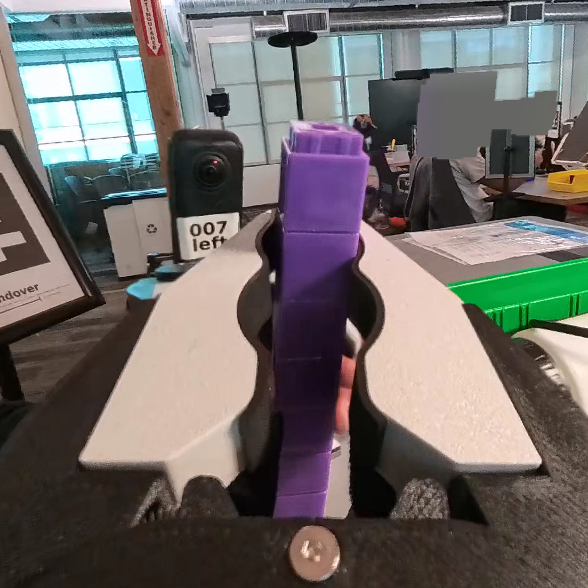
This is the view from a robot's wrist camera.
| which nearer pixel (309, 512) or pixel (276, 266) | Pixel (276, 266) |
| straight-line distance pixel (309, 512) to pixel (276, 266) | 3.4 in |
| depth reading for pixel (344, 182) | 4.0 in |
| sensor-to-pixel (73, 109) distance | 193.9 in |
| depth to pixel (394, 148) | 179.3 in |
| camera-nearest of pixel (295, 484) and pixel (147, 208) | Pixel (295, 484) |
